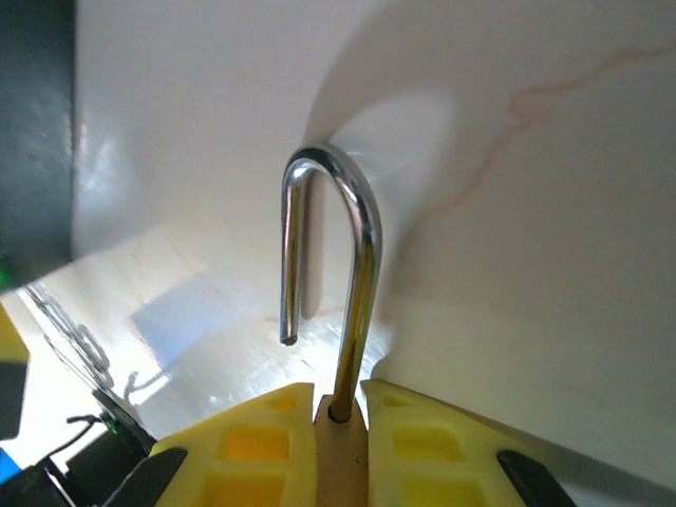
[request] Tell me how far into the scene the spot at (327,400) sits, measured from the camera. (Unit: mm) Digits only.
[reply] 87
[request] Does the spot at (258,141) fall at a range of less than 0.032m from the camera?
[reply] No
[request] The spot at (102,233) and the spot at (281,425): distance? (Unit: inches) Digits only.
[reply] 5.2
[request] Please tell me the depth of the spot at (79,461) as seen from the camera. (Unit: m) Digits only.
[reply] 0.414
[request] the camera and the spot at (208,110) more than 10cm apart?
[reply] No
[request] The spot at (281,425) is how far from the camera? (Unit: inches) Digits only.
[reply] 2.8
